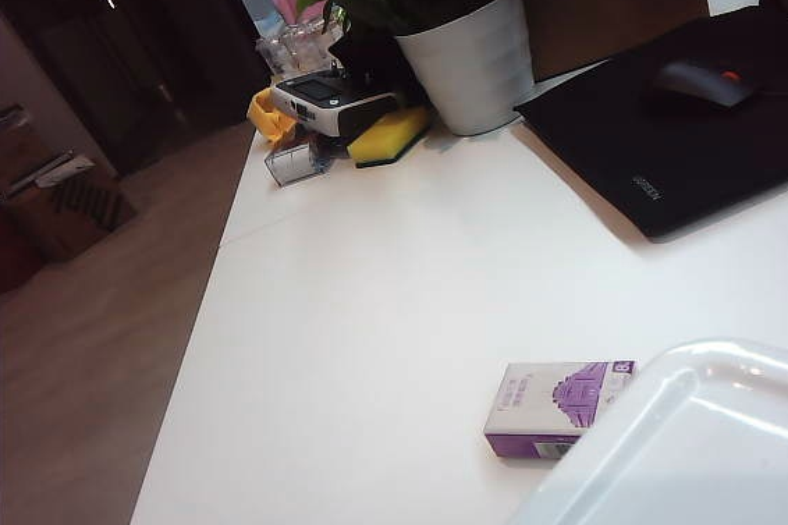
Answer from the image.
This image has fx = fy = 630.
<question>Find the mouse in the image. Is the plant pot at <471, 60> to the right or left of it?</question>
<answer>Left.</answer>
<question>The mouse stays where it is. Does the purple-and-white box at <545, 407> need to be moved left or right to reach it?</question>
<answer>Right.</answer>
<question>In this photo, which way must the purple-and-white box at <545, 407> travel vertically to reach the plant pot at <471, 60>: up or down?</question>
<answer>Up.</answer>
